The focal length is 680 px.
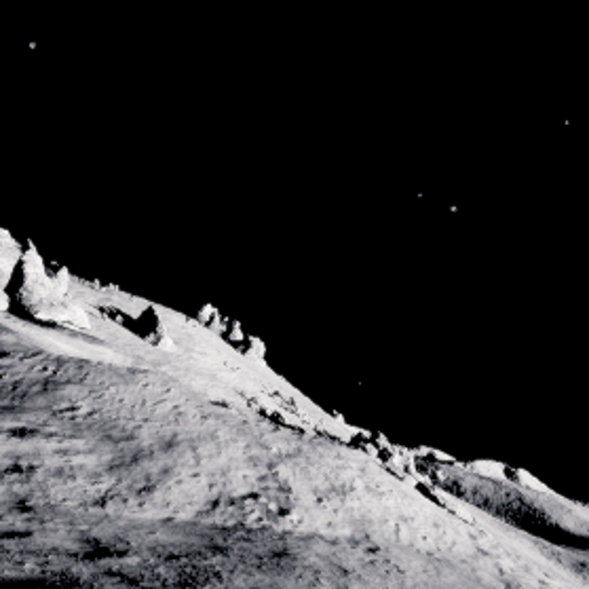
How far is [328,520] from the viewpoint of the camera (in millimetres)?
14553

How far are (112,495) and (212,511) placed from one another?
1.92 metres

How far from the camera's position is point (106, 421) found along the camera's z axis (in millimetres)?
16341

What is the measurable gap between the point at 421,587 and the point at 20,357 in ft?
42.7

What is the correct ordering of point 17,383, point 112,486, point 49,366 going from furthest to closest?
point 49,366, point 17,383, point 112,486

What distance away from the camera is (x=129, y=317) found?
5891cm

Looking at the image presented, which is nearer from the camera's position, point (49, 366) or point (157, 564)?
point (157, 564)

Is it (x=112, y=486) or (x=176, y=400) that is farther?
(x=176, y=400)

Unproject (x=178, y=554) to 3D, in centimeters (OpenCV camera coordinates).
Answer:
(-158, 360, 888)

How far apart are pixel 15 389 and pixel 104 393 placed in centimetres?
241

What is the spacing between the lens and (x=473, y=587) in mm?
12313

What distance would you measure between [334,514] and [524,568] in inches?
270

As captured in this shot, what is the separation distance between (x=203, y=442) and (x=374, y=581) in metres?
7.50

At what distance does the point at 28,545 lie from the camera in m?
7.68

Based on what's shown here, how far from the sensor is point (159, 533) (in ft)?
33.5

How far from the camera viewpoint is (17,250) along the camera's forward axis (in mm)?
54534

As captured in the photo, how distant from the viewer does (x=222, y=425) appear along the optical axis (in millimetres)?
19309

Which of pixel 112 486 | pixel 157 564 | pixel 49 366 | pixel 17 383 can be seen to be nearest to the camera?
pixel 157 564

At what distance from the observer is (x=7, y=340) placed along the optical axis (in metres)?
20.5

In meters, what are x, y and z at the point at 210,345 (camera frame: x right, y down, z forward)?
(-8.50, 5.76, 69.39)

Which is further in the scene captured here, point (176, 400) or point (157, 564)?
point (176, 400)

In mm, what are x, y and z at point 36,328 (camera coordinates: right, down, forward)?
(-11631, 1833, 31344)

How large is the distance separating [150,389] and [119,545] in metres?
11.6
